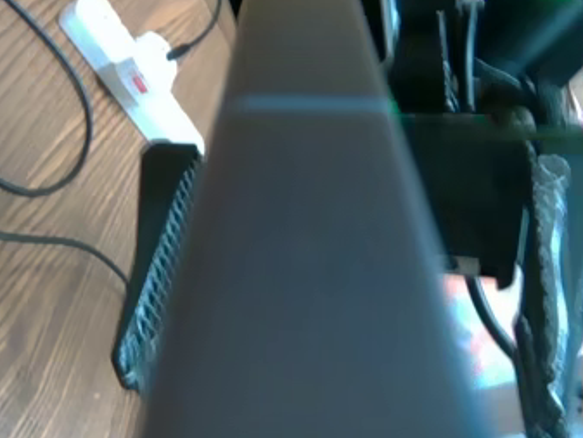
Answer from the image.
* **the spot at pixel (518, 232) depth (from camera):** 17.8cm
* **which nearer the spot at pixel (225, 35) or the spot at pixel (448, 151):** the spot at pixel (448, 151)
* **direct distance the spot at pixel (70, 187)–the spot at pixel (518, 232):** 36.2cm
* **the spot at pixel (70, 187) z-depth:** 44.0cm
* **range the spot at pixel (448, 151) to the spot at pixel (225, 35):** 75.7cm
